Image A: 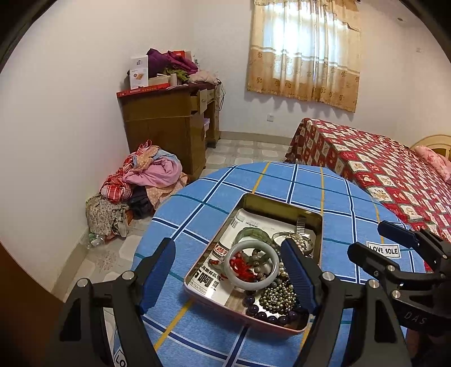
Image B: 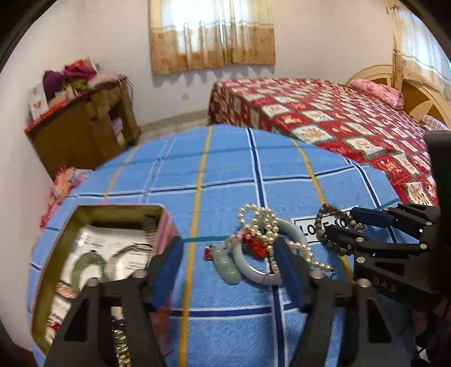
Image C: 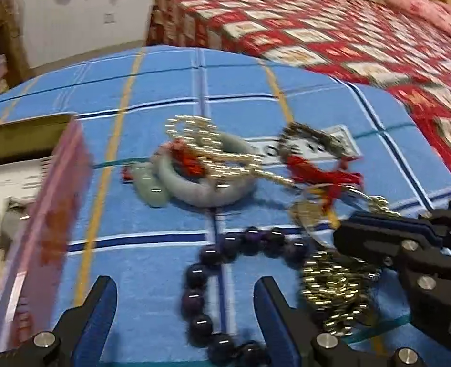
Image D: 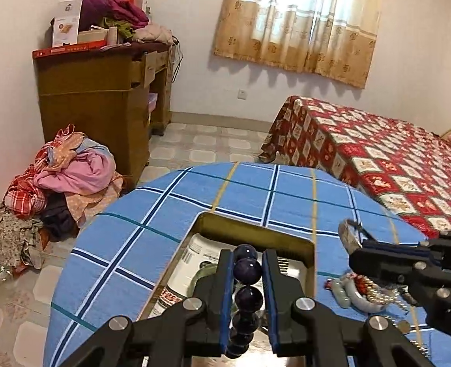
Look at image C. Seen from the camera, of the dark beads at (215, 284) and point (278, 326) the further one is the dark beads at (215, 284).
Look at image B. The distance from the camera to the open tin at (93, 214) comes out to 6.8 inches.
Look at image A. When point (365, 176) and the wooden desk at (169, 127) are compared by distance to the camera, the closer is point (365, 176).
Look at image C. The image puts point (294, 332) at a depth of 3.1 inches.
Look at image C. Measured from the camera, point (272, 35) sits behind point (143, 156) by 11.6 inches.
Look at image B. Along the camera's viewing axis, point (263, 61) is 65.1 inches out.
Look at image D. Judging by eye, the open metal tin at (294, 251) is 11.2 inches from the camera.
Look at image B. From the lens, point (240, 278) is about 5.6 inches away.
